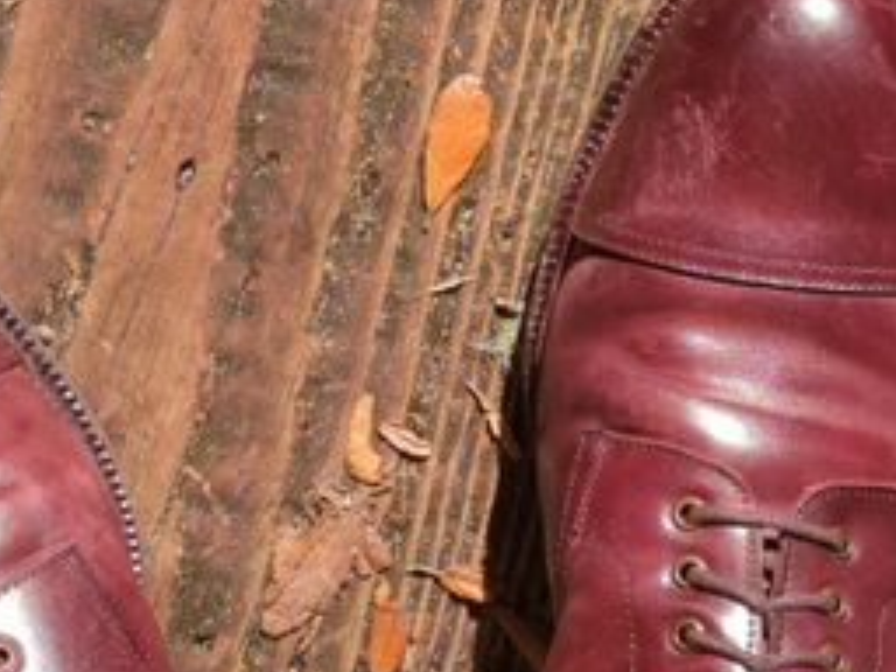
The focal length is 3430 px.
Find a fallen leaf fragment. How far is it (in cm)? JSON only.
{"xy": [320, 565], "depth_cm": 83.5}
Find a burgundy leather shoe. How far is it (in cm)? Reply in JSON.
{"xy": [768, 351], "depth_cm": 80.9}
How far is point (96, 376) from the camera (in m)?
0.828
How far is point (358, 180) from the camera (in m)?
0.823
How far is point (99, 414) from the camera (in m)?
0.829
